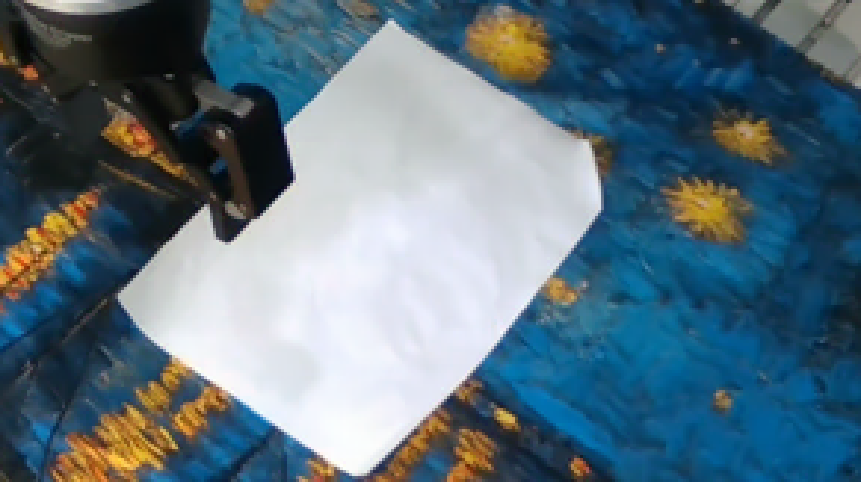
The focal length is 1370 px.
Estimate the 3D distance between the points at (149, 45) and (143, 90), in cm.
4.3
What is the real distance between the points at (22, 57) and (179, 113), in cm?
10.6
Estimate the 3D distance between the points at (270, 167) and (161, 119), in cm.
5.0
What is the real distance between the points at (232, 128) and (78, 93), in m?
0.129
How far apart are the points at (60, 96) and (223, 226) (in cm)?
9.9
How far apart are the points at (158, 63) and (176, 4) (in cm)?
2.7
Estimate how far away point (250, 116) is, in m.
0.549
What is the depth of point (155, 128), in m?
0.571
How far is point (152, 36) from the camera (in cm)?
52.1
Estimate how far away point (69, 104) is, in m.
0.636
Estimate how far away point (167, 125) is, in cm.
57.3
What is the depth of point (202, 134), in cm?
58.4
